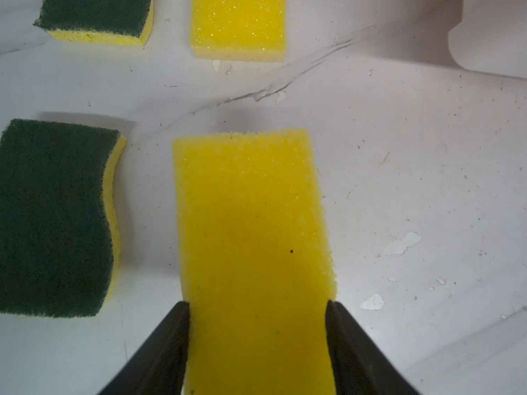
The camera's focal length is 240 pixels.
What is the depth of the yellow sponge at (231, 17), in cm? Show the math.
Physical size ~ 6.7 cm
Endpoints: (191, 17), (285, 17)
Size in the image = 285 - 191 = 94 px
Distance = focal length * physical size / size in the image = 240 * 6.7 / 94 = 17.1 cm
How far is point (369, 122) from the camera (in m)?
0.192
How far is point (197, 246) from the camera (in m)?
0.095
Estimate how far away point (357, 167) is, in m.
0.188
